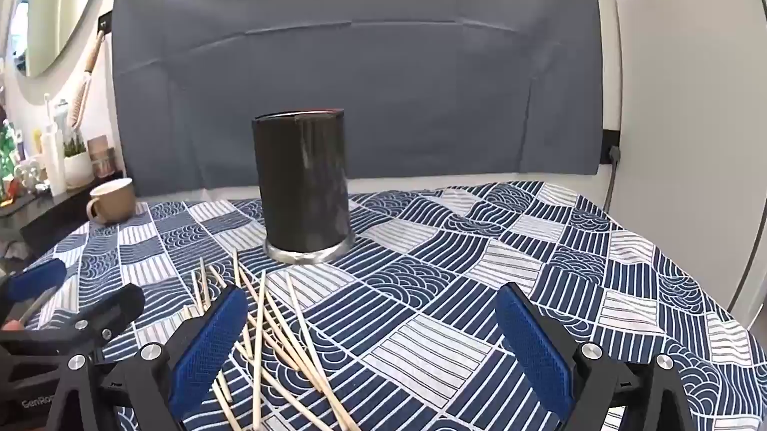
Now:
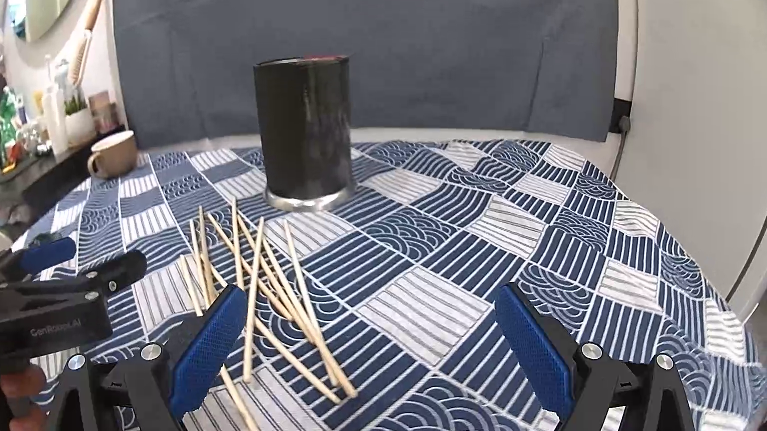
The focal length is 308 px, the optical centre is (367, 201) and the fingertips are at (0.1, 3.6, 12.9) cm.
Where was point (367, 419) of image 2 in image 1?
out of view
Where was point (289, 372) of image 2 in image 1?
[298, 420]
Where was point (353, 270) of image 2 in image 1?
[356, 321]
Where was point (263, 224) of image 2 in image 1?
[265, 276]
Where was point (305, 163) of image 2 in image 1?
[304, 215]
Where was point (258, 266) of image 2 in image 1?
[262, 318]
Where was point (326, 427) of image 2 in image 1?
out of view
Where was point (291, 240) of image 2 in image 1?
[294, 292]
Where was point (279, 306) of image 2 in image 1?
[285, 357]
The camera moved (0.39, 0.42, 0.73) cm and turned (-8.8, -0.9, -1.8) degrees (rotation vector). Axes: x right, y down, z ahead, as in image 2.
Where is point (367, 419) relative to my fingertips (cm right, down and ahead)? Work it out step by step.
In image 1: out of view, so can't triangulate
Depth ≈ 13.7 cm
Right of the camera ≈ 0.0 cm
Down from the camera ≈ 11.9 cm
Offset = (right, down, depth) - fingertips = (0.0, 11.9, 13.7) - (0.1, 3.6, 12.9) = (-0.1, 8.3, 0.8) cm
Between the fingers? no
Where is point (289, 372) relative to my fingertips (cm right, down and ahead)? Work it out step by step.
In image 1: (298, 420)
Lens distortion: too large to triangulate
Depth ≈ 16.4 cm
Right of the camera ≈ -4.8 cm
Down from the camera ≈ 10.6 cm
Offset = (right, down, depth) - fingertips = (-4.8, 10.6, 16.4) - (0.1, 3.6, 12.9) = (-4.9, 7.0, 3.5) cm
Between the fingers? no
